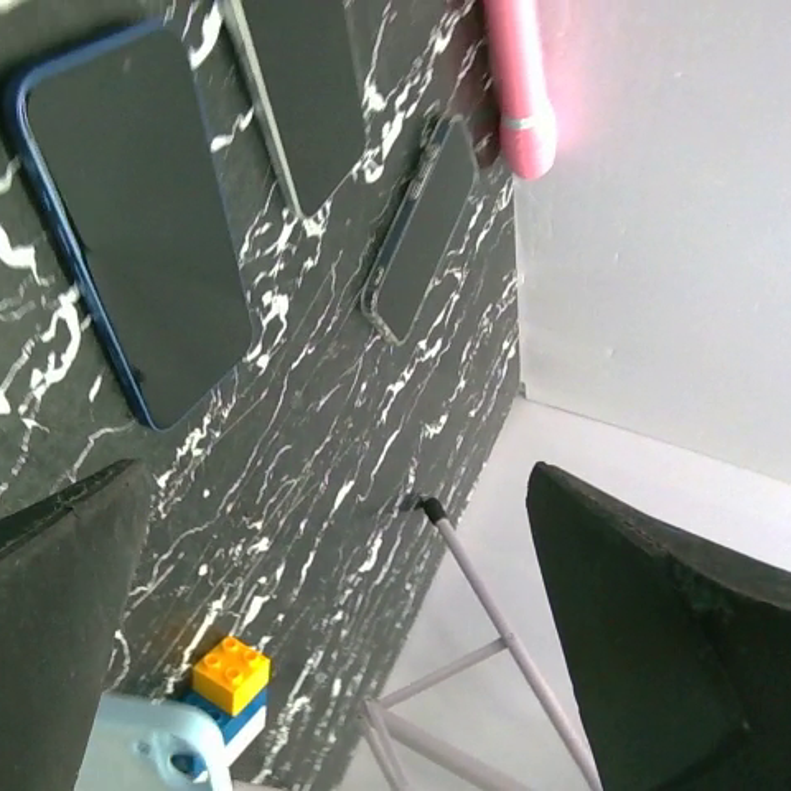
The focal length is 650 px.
Query: I'm aiming for the toy brick block seen at [231, 674]: left or right from here?
Result: left
Query: In this picture, the phone seen at [102, 116] is left of the gripper or right?
Result: left
